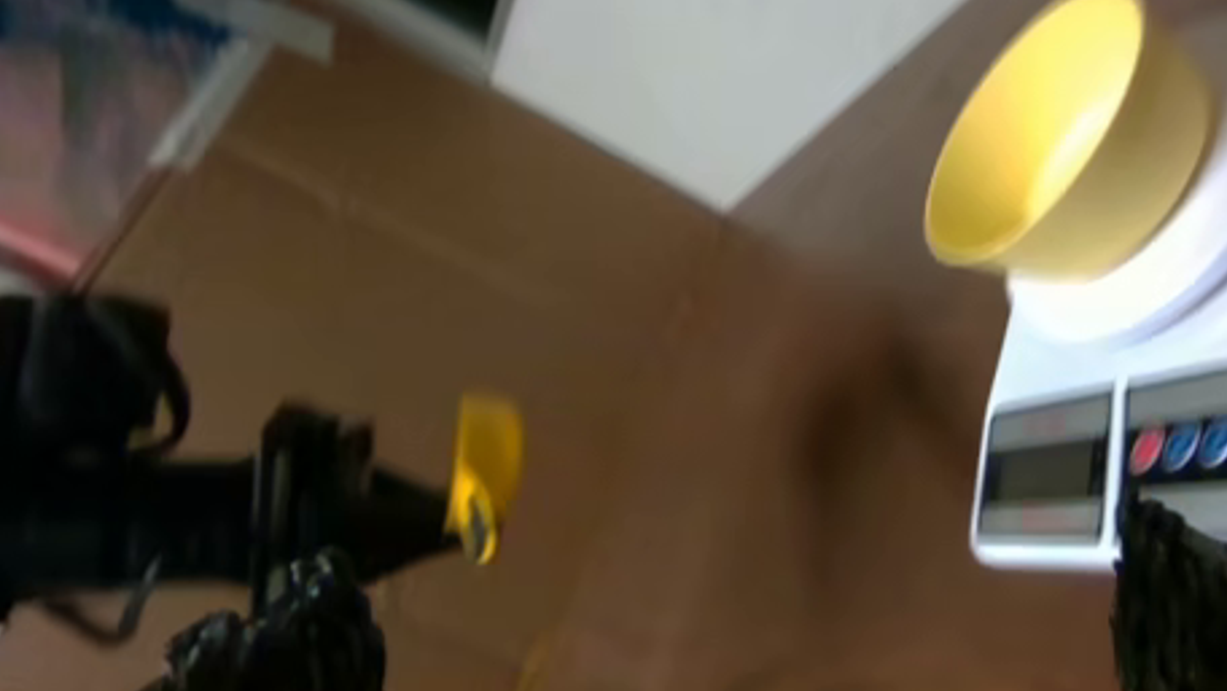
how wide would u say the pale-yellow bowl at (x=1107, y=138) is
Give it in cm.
10.3 cm
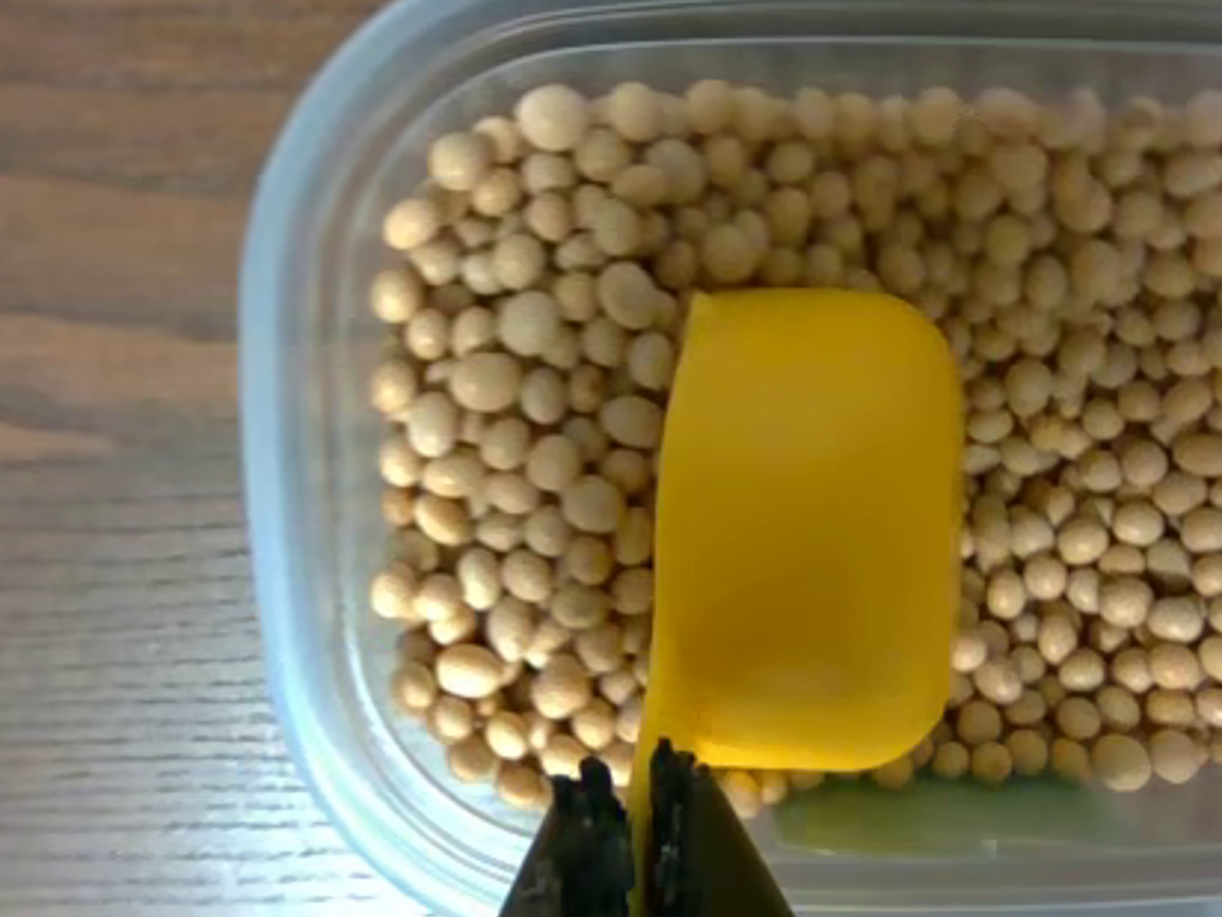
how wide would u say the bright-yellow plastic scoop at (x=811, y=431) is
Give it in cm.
3.6 cm
